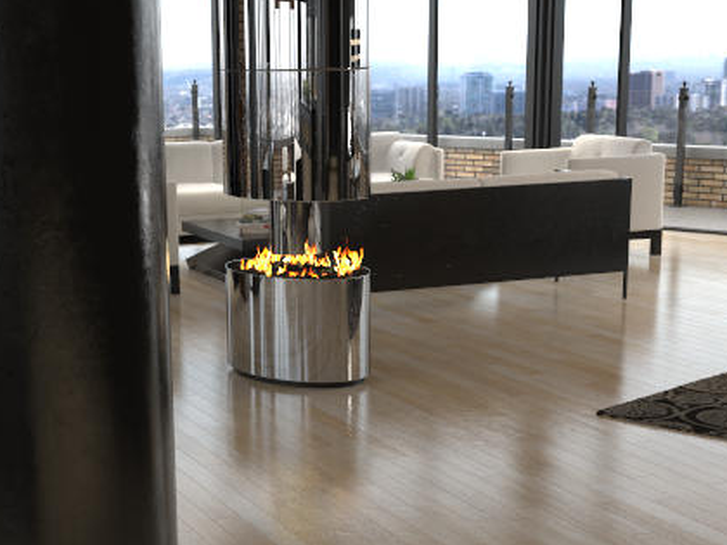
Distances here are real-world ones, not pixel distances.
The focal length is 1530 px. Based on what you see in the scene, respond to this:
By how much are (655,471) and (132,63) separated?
412 centimetres

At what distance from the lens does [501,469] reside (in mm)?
5928

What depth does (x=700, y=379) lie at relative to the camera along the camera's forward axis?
7.42 meters

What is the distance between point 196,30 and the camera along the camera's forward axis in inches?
496

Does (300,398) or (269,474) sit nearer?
(269,474)

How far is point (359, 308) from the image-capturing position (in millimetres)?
7334

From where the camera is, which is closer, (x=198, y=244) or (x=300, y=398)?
(x=300, y=398)

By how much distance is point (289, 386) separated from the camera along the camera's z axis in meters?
7.38

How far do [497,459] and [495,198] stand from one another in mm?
3476

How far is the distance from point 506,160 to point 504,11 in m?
2.11

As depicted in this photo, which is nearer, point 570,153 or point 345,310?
point 345,310

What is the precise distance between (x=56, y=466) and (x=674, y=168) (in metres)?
11.5

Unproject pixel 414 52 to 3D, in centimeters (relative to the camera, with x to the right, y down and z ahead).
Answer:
(42, -185, 1346)

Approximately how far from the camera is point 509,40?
13833 mm

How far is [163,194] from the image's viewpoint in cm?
231

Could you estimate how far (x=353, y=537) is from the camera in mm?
5095

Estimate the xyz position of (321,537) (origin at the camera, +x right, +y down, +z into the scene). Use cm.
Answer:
(-14, 89, 509)

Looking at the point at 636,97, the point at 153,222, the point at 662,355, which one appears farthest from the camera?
the point at 636,97

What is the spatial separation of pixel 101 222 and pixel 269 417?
4643 millimetres

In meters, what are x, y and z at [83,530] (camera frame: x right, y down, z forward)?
(-0.41, 0.38, 2.21)

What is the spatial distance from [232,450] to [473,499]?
115 cm

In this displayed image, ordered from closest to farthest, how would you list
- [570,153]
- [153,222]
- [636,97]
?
[153,222] → [570,153] → [636,97]

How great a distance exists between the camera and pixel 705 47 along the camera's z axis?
12.9m
